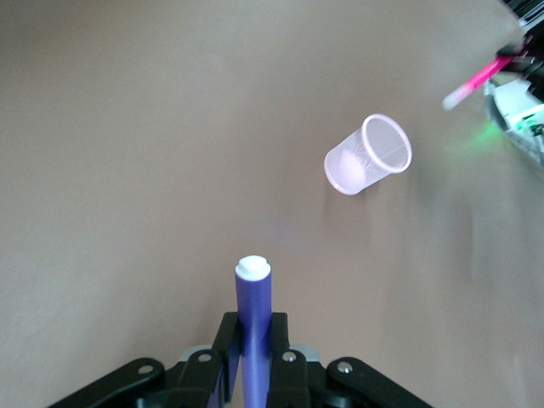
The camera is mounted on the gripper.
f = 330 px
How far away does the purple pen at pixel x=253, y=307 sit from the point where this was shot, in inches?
The camera is 5.6 in from the purple pen at pixel x=253, y=307.
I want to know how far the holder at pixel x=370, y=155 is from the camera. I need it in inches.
It's about 17.4 in away.
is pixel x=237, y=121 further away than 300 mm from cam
Yes
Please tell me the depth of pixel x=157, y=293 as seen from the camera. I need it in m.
0.343 m, roughly.
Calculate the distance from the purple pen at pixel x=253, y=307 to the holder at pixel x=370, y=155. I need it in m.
I get 0.349 m.
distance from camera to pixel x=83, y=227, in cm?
33.1 cm.
